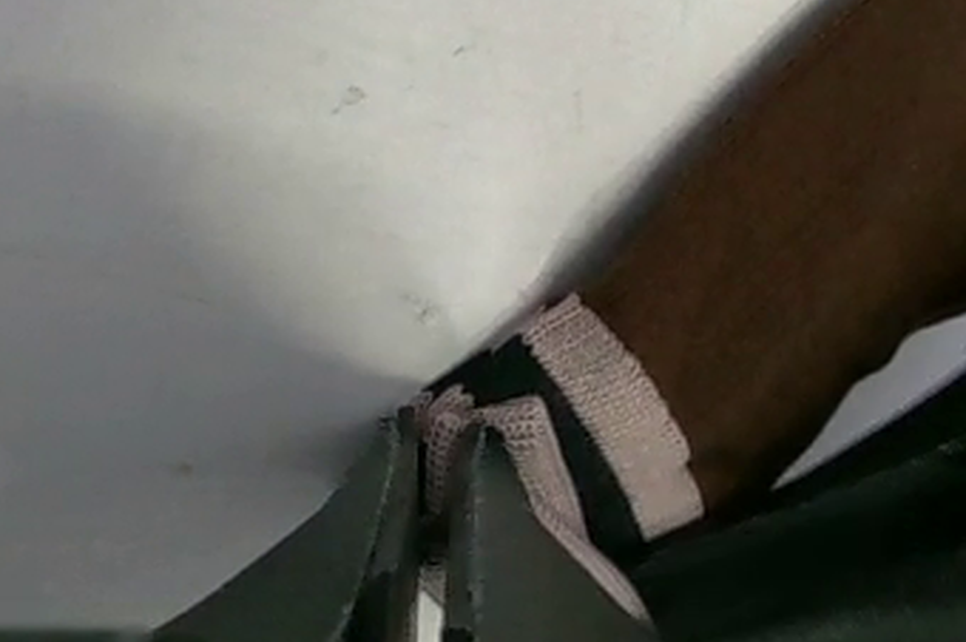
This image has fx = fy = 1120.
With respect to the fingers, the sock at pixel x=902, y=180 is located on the right.
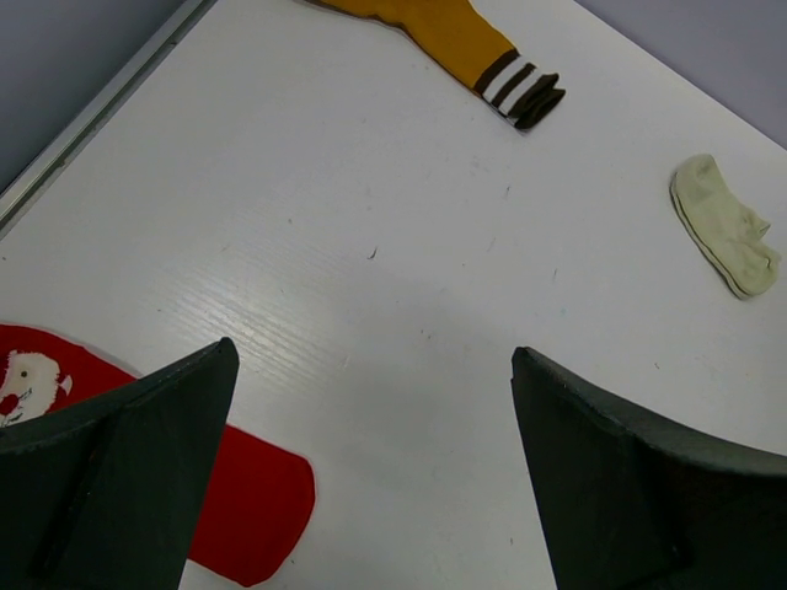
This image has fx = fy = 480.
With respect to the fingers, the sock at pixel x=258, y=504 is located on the left.
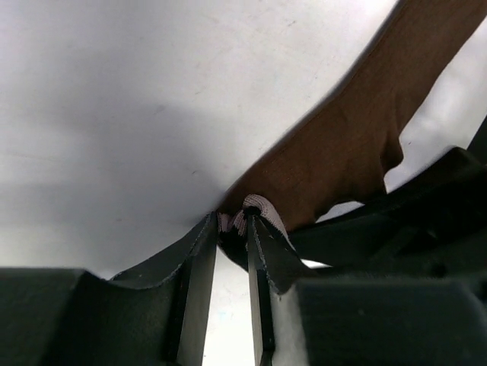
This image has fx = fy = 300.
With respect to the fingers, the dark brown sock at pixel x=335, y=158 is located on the right.
